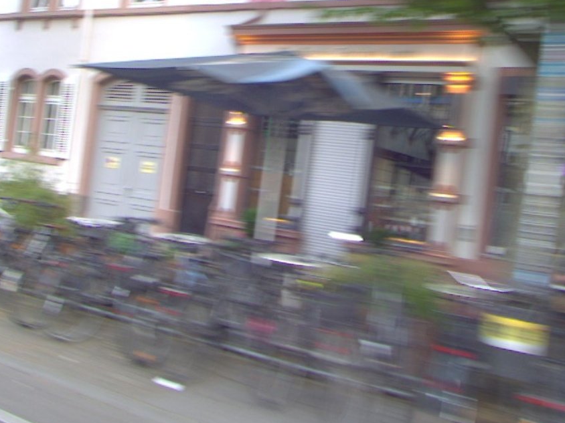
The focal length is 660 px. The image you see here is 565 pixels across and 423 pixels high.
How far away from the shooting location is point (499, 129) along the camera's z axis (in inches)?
393

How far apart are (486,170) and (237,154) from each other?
179 inches

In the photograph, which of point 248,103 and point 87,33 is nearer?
point 248,103

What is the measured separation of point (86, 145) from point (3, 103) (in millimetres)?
3061

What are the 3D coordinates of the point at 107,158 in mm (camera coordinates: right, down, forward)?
(-3874, -1126, 14633)

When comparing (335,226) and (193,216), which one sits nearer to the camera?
(335,226)

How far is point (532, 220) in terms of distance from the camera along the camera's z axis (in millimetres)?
5302

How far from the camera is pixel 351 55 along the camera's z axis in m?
11.0

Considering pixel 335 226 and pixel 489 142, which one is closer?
pixel 489 142

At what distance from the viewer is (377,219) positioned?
1134 cm

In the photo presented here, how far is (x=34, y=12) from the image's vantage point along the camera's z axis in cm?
1606

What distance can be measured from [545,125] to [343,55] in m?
6.21

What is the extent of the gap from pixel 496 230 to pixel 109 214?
27.2 feet

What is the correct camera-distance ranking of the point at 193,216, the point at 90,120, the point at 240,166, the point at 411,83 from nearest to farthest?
the point at 411,83
the point at 240,166
the point at 193,216
the point at 90,120

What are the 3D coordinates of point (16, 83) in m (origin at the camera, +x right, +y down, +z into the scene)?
(-6.48, -3.01, 16.05)

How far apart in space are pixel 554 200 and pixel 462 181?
504cm

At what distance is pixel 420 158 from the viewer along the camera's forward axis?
1583 centimetres

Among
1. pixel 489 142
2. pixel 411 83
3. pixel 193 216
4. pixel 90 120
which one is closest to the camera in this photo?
pixel 489 142

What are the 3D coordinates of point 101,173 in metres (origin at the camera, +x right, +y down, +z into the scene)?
(-4.03, -0.81, 14.71)

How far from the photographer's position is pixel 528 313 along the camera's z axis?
14.9ft

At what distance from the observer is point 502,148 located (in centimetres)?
997

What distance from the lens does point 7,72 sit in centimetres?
1619

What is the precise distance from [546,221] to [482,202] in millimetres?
5068
